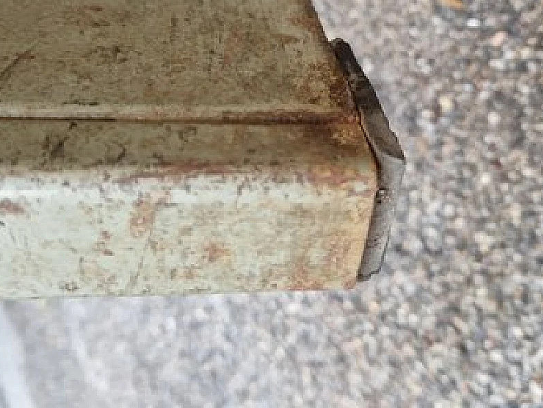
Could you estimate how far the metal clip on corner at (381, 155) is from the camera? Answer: 10.0 inches.
